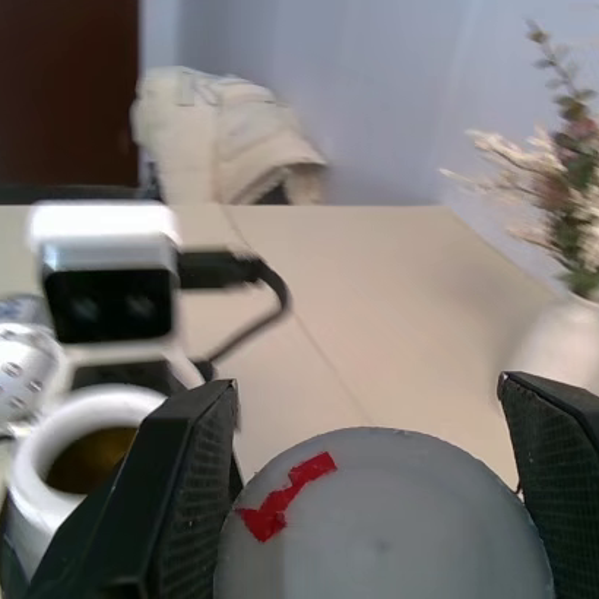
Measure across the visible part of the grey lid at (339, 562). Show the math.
Physical span ≈ 4.6 cm
Opposite edges: (218, 562), (547, 562)
Apparent span = 547 - 218 = 329 px
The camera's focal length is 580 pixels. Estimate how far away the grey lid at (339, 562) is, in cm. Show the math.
Depth = focal length * physical span / apparent span = 580 * 4.6 / 329 = 8.1 cm
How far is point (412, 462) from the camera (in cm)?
8.8
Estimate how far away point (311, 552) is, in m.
0.077
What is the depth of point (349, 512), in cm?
8.1
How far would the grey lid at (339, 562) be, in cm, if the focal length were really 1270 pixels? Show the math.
Depth = focal length * physical span / apparent span = 1270 * 4.6 / 329 = 17.8 cm
